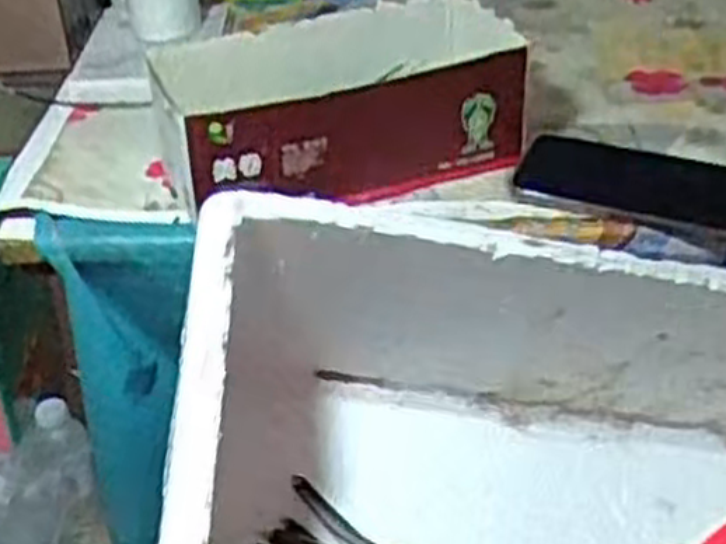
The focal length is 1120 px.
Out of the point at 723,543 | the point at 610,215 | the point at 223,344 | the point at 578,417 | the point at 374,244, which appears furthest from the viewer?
the point at 578,417

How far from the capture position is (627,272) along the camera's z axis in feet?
2.425

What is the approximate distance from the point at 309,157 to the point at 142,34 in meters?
0.331

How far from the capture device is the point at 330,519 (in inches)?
31.31

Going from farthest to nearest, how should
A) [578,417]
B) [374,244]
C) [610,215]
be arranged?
1. [578,417]
2. [610,215]
3. [374,244]

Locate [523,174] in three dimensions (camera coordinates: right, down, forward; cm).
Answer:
(11.4, -7.0, 82.7)

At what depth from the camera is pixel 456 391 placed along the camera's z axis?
2.856ft

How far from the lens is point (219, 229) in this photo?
0.695 meters

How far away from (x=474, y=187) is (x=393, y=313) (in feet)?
0.373

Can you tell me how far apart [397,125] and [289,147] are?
7.7 cm

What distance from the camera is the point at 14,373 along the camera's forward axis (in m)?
1.067

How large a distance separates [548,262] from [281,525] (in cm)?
26.2

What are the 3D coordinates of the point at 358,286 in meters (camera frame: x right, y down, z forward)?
(-0.004, 0.010, 0.764)

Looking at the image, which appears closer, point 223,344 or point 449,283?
point 223,344

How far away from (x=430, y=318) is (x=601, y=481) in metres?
0.213

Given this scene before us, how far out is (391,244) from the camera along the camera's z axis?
28.17 inches

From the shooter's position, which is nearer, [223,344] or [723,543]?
[723,543]

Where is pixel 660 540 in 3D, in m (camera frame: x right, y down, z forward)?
(0.228, 0.207, 0.885)

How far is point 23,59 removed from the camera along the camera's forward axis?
0.981m

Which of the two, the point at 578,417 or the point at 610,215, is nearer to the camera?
the point at 610,215

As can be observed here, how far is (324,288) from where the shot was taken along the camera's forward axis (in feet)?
2.529

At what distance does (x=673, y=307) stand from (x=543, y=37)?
0.354 m

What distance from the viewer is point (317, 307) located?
0.791 m
